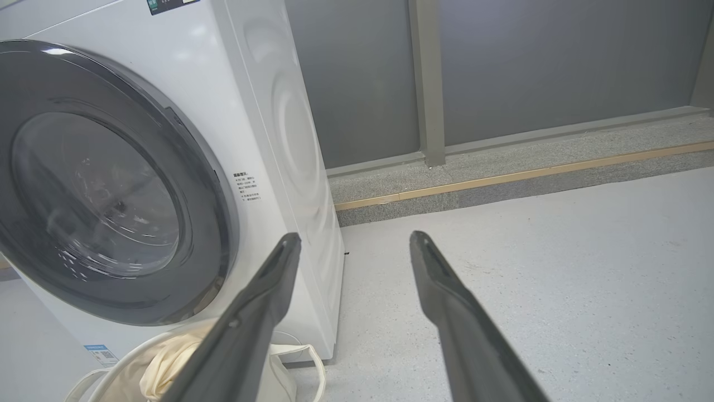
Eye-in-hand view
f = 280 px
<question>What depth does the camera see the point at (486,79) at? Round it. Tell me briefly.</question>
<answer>Somewhere near 1.19 m.</answer>
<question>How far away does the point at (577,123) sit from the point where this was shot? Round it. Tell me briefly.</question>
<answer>Somewhere near 1.23 m.</answer>
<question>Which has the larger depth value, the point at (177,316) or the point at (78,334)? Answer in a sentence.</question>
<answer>My answer is the point at (78,334).</answer>
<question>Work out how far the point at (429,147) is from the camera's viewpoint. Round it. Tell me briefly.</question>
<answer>Maybe 1.25 m.</answer>
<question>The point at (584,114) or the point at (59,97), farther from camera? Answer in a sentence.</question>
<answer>The point at (584,114), it's more distant.</answer>
